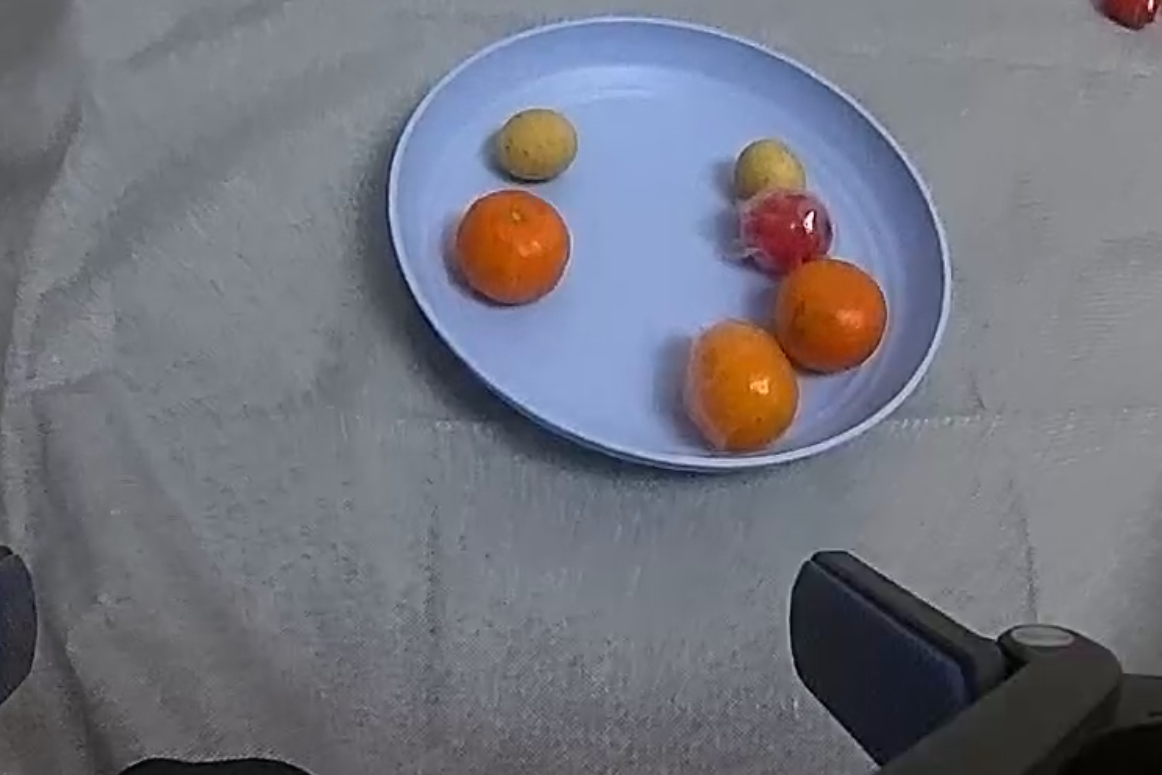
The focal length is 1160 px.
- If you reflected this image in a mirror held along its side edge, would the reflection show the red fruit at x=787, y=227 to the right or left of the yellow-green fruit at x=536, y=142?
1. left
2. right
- 1. left
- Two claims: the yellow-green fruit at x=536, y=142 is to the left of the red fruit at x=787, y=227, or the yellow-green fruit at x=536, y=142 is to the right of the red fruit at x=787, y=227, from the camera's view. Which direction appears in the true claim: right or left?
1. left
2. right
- 1. left
